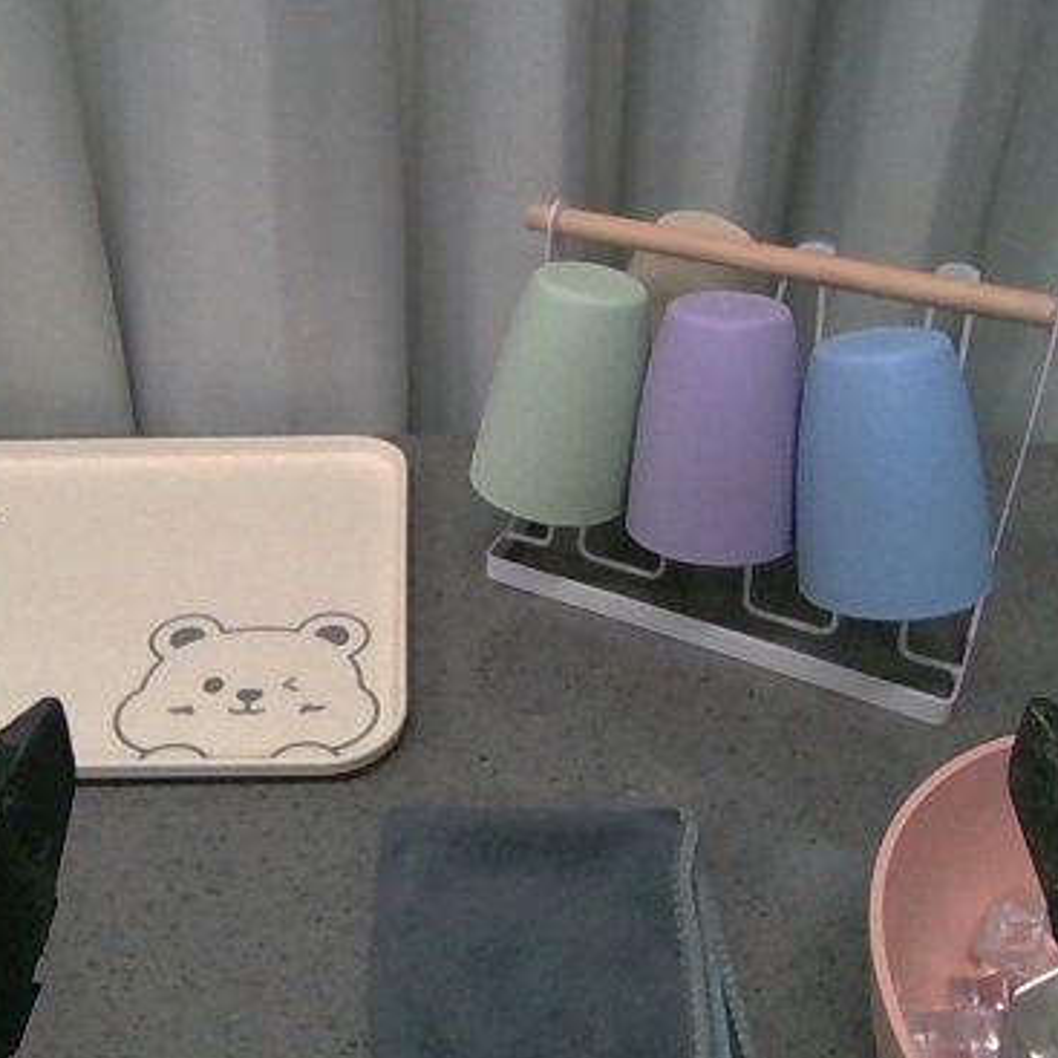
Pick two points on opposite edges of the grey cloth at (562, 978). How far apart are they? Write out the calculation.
Actual size ≈ 12.1 cm
Endpoints: (370, 978), (730, 978)
Size in pixels = 730 − 370 = 360 px
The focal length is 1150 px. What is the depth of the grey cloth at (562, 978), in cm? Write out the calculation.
Depth = focal length × actual size ÷ size in pixels = 1150 × 12.1 ÷ 360 = 38.7 cm
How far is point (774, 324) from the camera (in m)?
0.478
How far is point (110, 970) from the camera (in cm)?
40.0
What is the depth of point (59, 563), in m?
0.612
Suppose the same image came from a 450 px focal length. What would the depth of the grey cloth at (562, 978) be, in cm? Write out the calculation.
Depth = focal length × actual size ÷ size in pixels = 450 × 12.1 ÷ 360 = 15.1 cm
